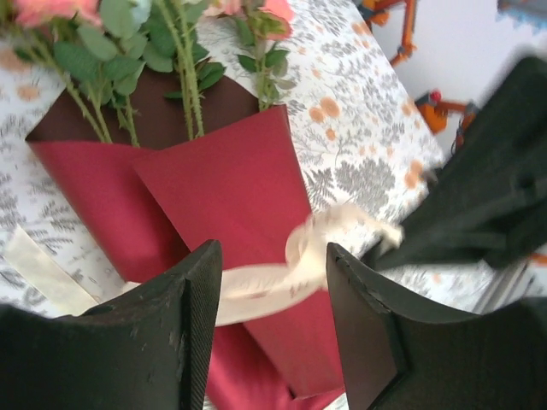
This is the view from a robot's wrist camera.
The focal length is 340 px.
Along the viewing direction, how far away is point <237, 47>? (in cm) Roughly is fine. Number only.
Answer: 50
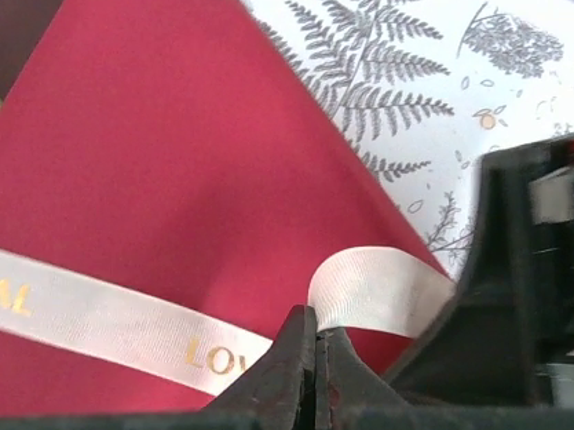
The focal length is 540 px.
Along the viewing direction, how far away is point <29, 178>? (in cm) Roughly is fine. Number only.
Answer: 19
